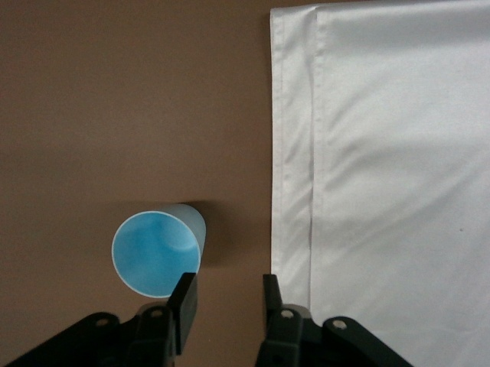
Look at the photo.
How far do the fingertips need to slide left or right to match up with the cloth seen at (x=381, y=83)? 14.5 cm to the right.
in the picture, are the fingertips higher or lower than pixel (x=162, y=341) Higher.
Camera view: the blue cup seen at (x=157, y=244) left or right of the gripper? Left.
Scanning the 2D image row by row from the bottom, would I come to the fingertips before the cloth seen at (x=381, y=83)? Yes.
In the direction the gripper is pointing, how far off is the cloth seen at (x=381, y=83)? 14.7 cm.
